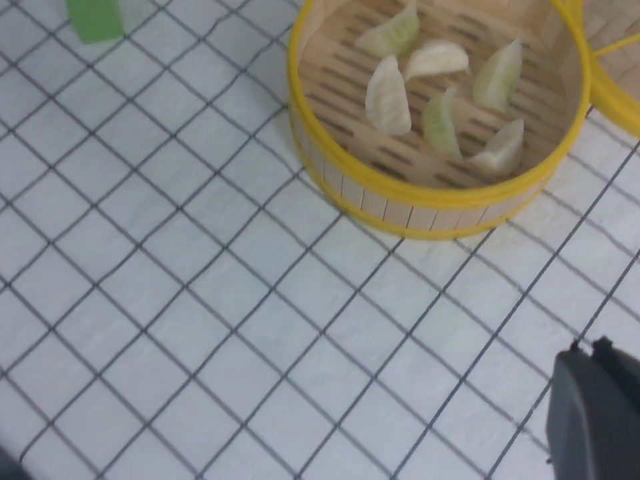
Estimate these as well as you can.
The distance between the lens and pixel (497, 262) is 455 mm.
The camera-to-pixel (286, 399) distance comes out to 417 mm.
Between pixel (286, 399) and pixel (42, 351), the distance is 174 mm.
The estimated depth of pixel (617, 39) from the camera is 507 mm.
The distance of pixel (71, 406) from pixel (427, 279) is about 264 mm.
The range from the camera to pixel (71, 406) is 419 mm.
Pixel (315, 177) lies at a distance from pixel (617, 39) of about 285 mm.
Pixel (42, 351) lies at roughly 435 mm from the camera.
